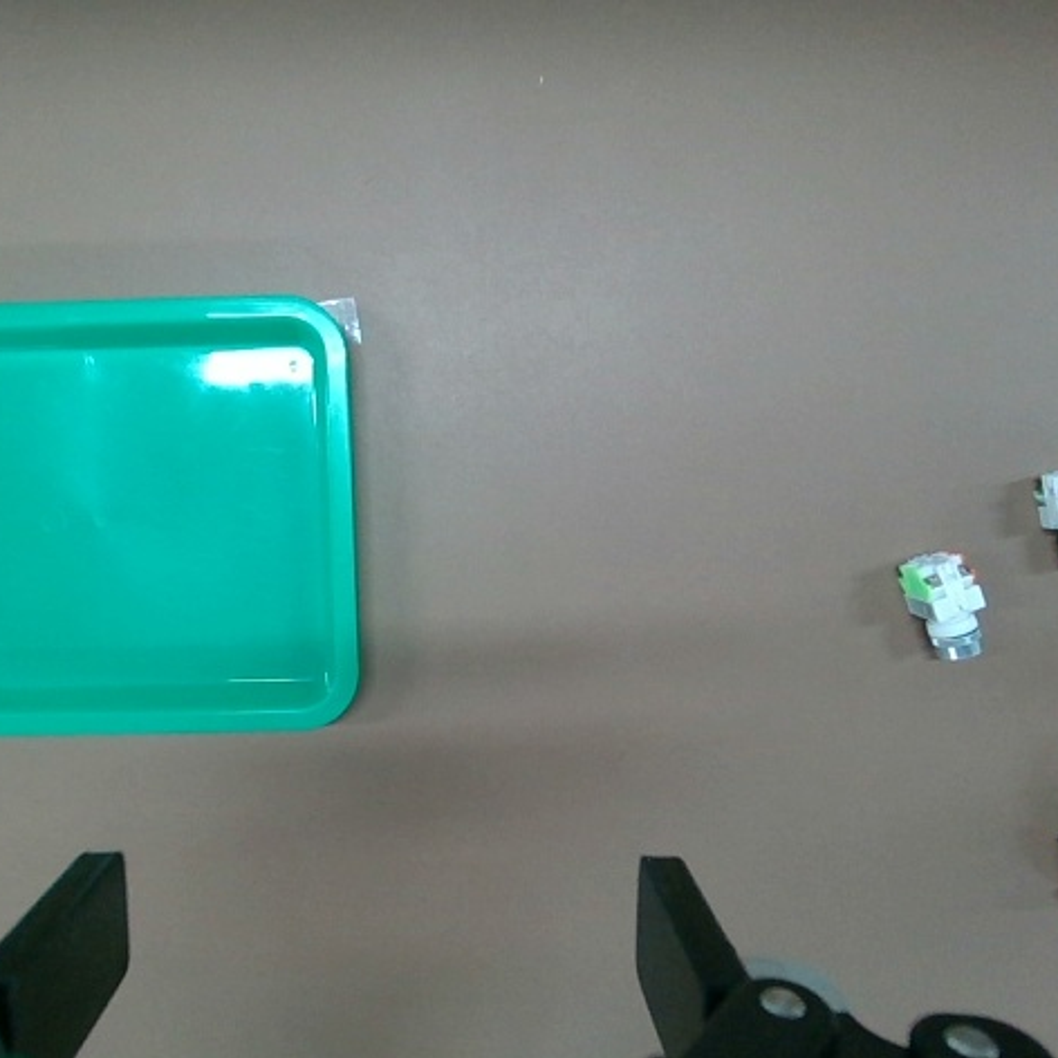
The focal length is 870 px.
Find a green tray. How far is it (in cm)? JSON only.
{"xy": [86, 317], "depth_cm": 51.4}
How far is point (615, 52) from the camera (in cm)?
50.7
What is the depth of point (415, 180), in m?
0.52
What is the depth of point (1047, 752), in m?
0.56
